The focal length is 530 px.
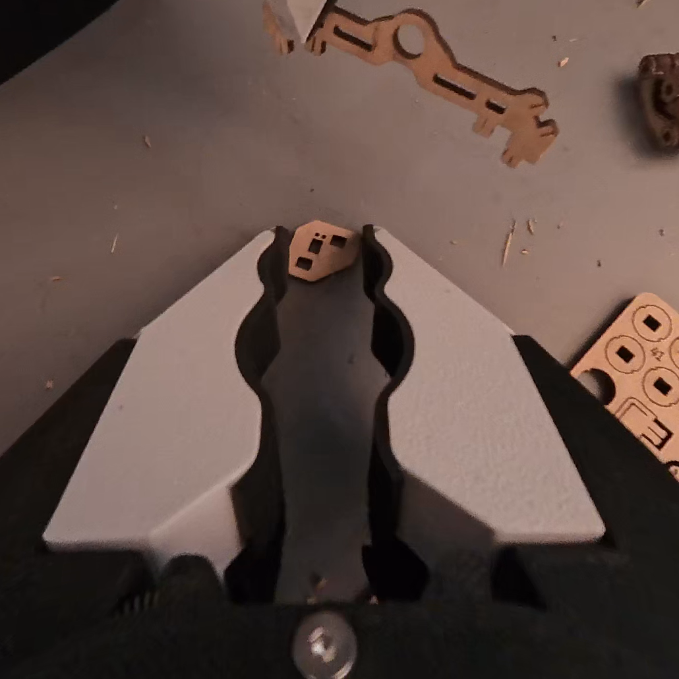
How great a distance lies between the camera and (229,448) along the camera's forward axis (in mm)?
77

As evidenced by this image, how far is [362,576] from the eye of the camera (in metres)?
0.141

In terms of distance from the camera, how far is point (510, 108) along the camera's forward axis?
120mm

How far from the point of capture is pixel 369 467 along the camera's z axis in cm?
14.3

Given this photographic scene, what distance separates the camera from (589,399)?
8.4cm

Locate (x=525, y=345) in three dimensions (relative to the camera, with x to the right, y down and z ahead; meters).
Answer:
(0.032, 0.000, 0.094)

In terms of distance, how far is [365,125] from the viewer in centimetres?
16.1

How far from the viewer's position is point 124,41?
0.165m

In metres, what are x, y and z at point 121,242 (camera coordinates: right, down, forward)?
(-0.065, -0.029, 0.154)

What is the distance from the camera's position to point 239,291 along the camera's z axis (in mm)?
105

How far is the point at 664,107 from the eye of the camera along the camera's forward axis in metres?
0.157

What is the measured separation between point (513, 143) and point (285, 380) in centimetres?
8.5

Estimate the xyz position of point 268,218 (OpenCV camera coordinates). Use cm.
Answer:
(-2.1, -3.7, 15.6)
